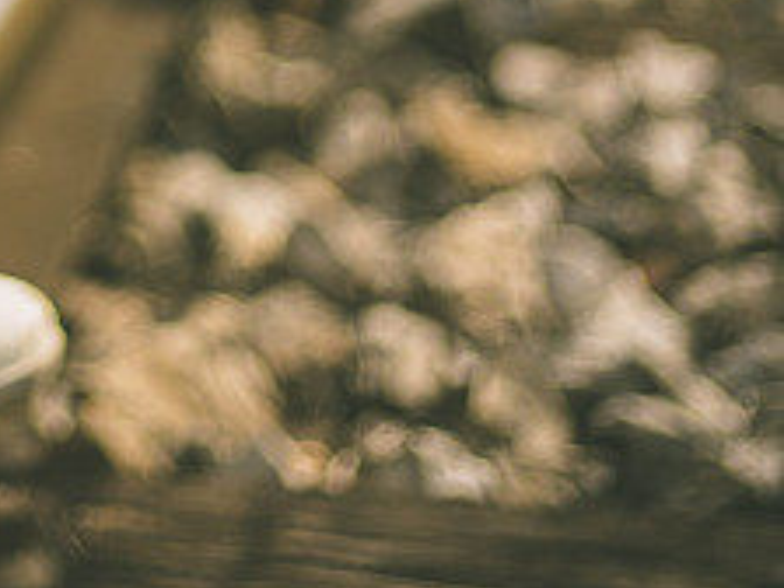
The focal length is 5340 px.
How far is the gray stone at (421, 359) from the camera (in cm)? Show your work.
Endpoints: (355, 360), (472, 360)
Physical span: about 3.8 cm
Apparent span = 472 - 355 = 117 px
Depth = focal length * physical span / apparent span = 5340 * 3.8 / 117 = 173.4 cm
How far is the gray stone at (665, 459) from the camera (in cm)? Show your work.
Endpoints: (586, 443), (765, 453)
Physical span: about 5.6 cm
Apparent span = sqrt((765 - 586)^2 + (453 - 443)^2) = 179 px
Depth = focal length * physical span / apparent span = 5340 * 5.6 / 179 = 167.1 cm
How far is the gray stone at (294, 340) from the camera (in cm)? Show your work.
Endpoints: (246, 333), (354, 333)
Physical span: about 3.6 cm
Apparent span = 354 - 246 = 108 px
Depth = focal length * physical span / apparent span = 5340 * 3.6 / 108 = 178.0 cm
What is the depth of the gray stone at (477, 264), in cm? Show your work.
Endpoints: (495, 194), (495, 343)
Physical span: about 5.0 cm
Apparent span = 343 - 194 = 149 px
Depth = focal length * physical span / apparent span = 5340 * 5.0 / 149 = 179.2 cm
